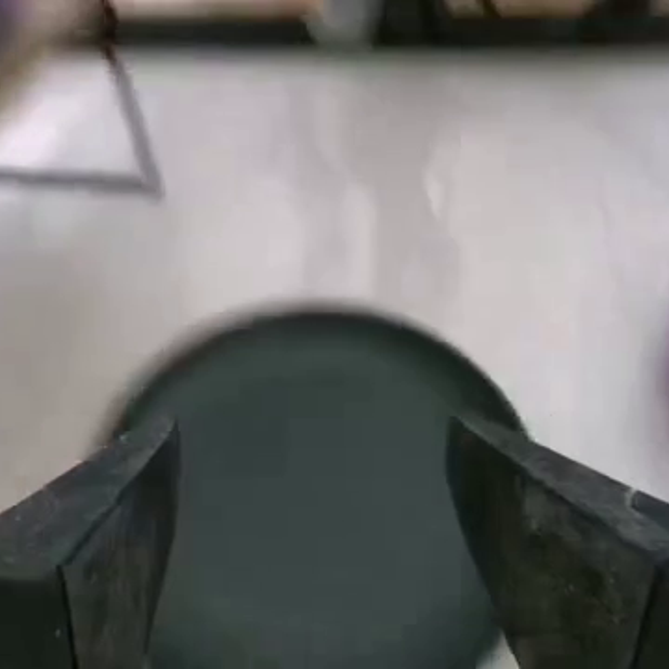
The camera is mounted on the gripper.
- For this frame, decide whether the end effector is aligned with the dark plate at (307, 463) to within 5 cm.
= nope
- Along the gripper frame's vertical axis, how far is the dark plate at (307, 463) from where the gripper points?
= down 10.9 cm
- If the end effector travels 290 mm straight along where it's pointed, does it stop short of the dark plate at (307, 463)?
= nope
